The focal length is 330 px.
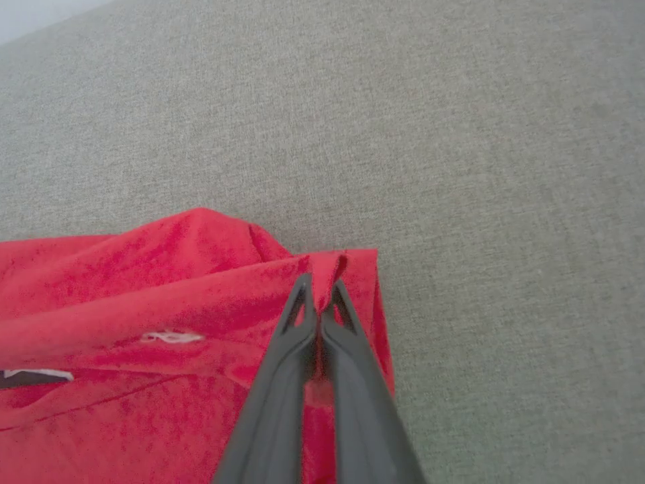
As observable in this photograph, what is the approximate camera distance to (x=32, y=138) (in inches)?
8.78

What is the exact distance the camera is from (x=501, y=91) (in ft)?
0.577

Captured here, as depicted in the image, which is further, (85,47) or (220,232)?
(85,47)

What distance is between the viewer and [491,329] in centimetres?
14.2

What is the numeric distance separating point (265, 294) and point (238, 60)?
0.169m

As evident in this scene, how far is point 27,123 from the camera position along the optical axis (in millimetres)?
232

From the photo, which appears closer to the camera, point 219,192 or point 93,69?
point 219,192

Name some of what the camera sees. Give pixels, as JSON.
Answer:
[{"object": "garment", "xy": [92, 303]}]

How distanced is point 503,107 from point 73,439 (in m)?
0.262

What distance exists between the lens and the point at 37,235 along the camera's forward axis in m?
0.190

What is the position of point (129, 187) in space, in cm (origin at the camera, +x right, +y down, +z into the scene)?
(-11.3, -3.1, 19.0)

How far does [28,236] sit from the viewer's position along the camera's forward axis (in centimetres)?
19.2

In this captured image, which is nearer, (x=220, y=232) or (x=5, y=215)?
(x=220, y=232)

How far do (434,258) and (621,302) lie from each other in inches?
3.11

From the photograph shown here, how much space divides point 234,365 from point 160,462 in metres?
0.052

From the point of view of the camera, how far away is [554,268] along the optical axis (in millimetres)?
145

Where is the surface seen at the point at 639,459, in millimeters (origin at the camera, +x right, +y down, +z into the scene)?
(125, 86, 125)

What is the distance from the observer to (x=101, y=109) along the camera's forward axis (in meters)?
0.220
